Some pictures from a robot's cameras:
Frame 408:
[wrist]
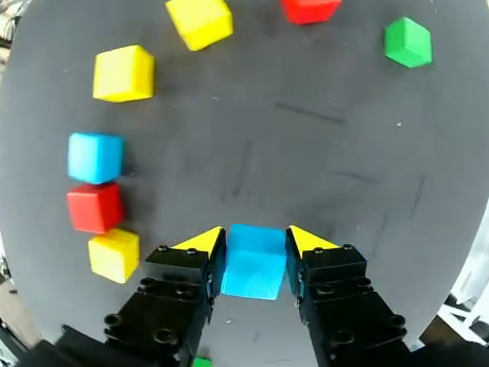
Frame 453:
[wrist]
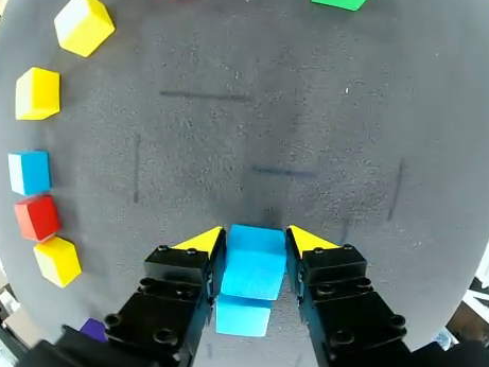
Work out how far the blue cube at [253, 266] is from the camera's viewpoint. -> About 10.3 centimeters.
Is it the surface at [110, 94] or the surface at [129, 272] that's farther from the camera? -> The surface at [129, 272].
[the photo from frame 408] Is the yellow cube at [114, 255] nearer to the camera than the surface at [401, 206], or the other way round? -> The yellow cube at [114, 255].
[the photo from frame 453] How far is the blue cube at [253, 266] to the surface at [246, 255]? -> About 0.7 centimeters.
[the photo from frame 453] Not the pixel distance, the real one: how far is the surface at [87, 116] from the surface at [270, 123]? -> About 12.2 centimeters.
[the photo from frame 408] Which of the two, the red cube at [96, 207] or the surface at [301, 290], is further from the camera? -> The red cube at [96, 207].
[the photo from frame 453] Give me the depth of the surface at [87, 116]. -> About 12.0 centimeters.
